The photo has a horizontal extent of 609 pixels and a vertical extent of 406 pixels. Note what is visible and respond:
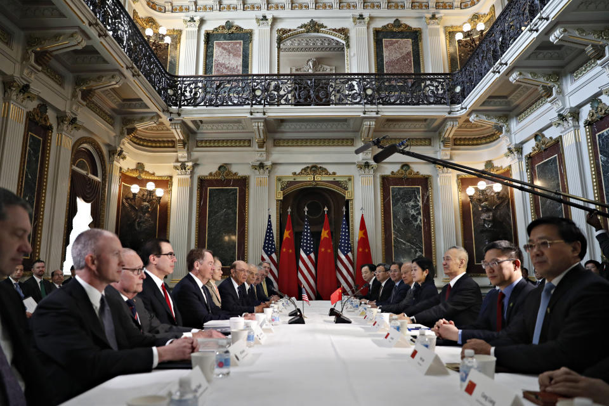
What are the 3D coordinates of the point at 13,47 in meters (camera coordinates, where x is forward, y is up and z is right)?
(5.47, 1.99, -3.72)

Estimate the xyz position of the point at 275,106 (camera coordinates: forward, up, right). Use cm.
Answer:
(879, 197, -61)

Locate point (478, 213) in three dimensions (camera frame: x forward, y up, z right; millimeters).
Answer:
(9195, -225, 3744)

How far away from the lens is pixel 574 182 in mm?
6379

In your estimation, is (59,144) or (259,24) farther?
(259,24)

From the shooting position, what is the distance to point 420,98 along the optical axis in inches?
349

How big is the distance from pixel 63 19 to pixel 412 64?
7.39 m

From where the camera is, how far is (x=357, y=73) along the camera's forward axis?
900 cm

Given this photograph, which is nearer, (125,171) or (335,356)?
(335,356)

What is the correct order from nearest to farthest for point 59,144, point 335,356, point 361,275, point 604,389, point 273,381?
point 604,389 → point 273,381 → point 335,356 → point 59,144 → point 361,275

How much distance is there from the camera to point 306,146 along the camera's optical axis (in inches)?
384

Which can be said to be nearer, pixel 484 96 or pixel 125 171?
pixel 484 96

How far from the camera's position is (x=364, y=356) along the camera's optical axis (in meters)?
2.11

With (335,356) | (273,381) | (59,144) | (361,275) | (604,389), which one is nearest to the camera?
(604,389)

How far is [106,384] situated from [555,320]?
1.86m

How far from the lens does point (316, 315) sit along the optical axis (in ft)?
14.5

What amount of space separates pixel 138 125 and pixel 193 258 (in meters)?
5.33

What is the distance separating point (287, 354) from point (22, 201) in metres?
1.37

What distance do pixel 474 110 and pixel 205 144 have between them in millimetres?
5760

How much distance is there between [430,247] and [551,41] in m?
4.78

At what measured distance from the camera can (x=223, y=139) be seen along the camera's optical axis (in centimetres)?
975

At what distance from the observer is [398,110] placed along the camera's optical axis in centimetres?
870

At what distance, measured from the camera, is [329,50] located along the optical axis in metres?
11.7
